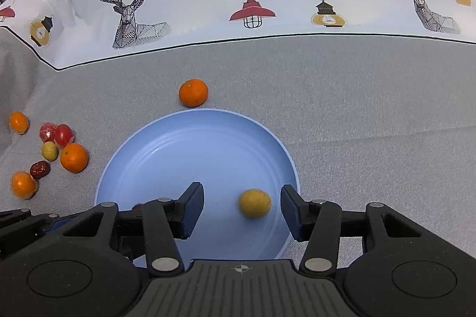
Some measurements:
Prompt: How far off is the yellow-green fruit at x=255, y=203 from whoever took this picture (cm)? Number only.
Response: 21.6

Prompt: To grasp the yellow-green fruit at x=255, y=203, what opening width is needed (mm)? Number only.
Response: 28

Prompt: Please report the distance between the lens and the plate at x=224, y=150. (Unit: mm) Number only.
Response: 272

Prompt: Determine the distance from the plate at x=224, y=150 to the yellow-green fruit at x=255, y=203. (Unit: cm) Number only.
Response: 7.6

